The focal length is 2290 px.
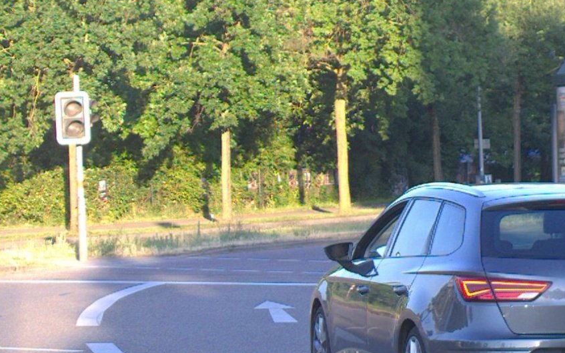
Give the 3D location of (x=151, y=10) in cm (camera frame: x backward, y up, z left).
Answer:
(-6872, 495, 395)

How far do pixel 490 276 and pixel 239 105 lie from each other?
66416 mm

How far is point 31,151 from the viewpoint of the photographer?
75.8 metres

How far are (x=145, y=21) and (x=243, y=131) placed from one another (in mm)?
11874

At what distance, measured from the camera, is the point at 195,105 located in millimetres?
76192

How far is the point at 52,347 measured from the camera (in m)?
20.3

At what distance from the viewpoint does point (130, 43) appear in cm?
6912

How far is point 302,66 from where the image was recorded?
79.1 metres

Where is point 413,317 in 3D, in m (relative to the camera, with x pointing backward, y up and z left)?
(-13.31, -0.81, -0.77)

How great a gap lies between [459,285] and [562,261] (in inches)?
27.7

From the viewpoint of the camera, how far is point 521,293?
1181 centimetres

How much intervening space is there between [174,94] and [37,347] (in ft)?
193

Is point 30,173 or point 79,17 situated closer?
point 79,17

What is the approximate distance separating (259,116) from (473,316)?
66552 millimetres

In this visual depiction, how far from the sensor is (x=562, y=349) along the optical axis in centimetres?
1168

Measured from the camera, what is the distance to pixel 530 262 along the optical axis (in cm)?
1193

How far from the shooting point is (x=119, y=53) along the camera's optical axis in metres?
68.6

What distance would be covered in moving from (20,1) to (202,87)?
10234mm

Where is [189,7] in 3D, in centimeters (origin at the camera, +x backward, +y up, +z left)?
(-6876, 504, 282)
